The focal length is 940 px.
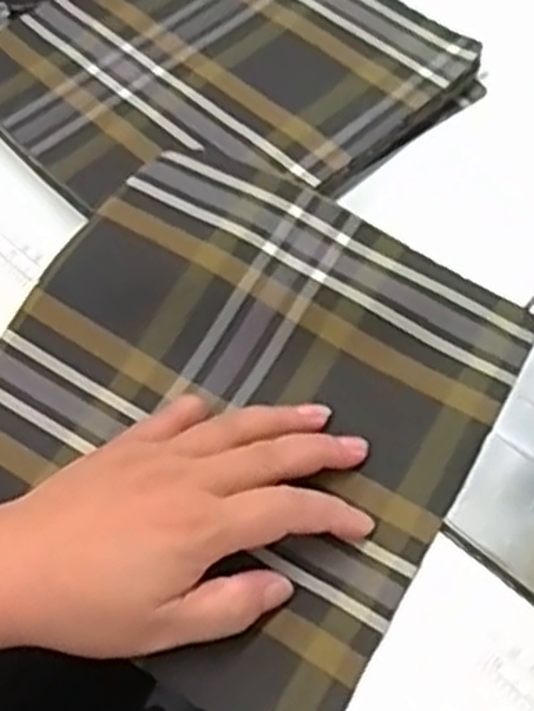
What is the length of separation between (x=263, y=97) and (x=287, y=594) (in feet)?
0.947

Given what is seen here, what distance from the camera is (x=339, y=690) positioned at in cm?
40.1

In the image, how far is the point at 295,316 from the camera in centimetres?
48.2

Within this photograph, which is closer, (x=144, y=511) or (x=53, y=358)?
(x=144, y=511)

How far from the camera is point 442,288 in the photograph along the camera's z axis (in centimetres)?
50.0

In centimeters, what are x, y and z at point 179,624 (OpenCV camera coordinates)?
(-3.6, 10.7, 38.9)

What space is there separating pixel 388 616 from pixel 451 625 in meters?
0.026

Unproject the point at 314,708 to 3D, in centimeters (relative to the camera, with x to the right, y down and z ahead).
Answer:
(1.8, 14.1, 39.7)

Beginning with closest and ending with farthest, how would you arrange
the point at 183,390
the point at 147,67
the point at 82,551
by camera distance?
the point at 82,551 < the point at 183,390 < the point at 147,67

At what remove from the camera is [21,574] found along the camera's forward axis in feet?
1.230

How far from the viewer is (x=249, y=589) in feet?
1.325

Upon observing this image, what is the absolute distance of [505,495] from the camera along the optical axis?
446mm

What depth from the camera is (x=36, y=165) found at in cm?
52.8

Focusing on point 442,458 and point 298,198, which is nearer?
point 442,458

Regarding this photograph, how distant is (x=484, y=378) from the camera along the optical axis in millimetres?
478

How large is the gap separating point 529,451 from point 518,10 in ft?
1.664

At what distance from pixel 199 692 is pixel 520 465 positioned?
0.178m

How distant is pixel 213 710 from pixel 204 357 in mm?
163

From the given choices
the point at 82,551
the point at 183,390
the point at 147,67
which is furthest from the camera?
the point at 147,67

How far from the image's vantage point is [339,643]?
1.343 feet

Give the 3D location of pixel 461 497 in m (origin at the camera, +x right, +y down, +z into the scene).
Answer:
(0.088, 0.064, 0.445)

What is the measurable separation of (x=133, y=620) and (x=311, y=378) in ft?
0.497

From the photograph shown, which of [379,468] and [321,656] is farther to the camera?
[379,468]
